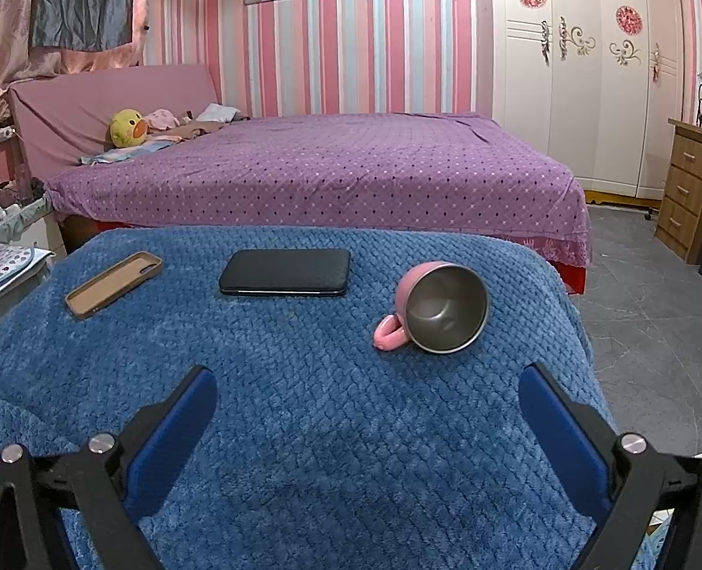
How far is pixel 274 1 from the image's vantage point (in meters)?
2.285

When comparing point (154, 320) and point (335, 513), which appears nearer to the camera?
point (335, 513)

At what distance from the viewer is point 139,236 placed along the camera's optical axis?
0.549 meters

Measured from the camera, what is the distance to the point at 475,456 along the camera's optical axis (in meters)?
0.226

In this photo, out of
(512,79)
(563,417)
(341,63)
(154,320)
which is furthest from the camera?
(341,63)

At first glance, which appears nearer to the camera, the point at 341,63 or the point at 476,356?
the point at 476,356

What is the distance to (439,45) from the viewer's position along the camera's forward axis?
2330mm

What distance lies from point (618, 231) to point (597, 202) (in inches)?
19.78

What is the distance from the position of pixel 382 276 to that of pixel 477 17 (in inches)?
109.42

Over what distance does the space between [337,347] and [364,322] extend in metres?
0.045

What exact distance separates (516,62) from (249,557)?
97.94 inches

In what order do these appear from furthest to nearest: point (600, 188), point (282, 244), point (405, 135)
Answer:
point (600, 188) > point (405, 135) > point (282, 244)

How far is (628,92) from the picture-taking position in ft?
5.619

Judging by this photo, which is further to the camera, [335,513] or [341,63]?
[341,63]

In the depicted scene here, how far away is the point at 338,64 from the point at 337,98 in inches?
11.21

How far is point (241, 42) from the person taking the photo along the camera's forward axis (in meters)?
2.498

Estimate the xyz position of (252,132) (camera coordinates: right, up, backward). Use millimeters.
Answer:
(-532, 801, -1806)

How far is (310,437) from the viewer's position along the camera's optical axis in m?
0.254

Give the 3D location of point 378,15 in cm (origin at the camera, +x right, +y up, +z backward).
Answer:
(18.8, 204.4, -227.6)

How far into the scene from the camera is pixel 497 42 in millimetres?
1778

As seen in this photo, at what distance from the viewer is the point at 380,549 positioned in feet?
0.580

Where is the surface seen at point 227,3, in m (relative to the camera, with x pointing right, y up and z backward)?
(-1.077, 2.323, -2.313)

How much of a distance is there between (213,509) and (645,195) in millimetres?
2983
